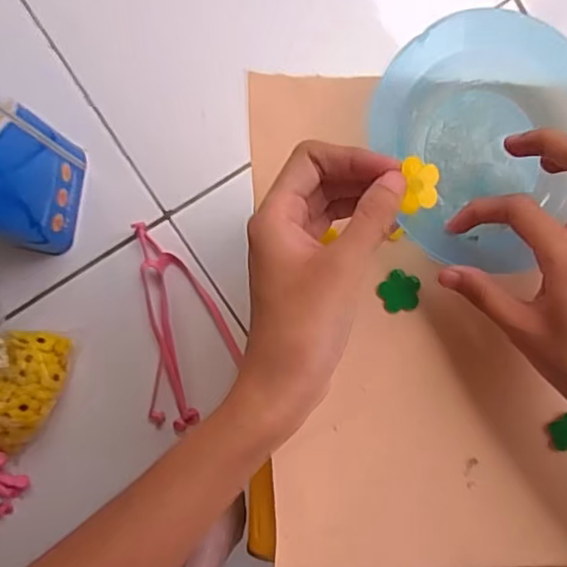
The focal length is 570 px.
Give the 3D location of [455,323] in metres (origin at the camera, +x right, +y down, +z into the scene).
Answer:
(0.099, 0.023, 0.315)

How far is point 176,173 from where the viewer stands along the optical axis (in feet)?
1.98

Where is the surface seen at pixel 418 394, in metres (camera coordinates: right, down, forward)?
(0.078, 0.064, 0.314)

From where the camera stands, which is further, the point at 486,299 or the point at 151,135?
the point at 151,135

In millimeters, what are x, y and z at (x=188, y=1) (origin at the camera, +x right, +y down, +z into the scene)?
(-88, -275, 641)

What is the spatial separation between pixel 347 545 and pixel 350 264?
170 millimetres

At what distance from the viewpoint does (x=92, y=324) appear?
579mm

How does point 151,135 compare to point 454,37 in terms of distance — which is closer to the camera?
point 454,37

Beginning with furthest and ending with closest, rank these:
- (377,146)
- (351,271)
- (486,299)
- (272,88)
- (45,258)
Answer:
(45,258), (272,88), (377,146), (486,299), (351,271)

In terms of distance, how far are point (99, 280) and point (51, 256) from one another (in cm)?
4.8

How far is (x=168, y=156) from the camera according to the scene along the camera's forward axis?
60.3 centimetres

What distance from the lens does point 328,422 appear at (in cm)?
31.5

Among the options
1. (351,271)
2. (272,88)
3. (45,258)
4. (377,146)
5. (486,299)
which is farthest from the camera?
(45,258)

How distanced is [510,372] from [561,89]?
0.503 ft

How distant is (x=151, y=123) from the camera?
605 millimetres

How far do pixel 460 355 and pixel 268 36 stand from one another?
453 mm

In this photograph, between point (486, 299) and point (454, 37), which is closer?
point (486, 299)

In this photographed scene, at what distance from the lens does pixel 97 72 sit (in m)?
0.60

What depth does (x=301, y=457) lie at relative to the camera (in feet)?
1.03

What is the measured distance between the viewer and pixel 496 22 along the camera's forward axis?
0.971ft

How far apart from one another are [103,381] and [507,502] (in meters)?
0.41

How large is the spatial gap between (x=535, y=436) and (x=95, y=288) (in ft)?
1.41

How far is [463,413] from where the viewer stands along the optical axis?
310mm
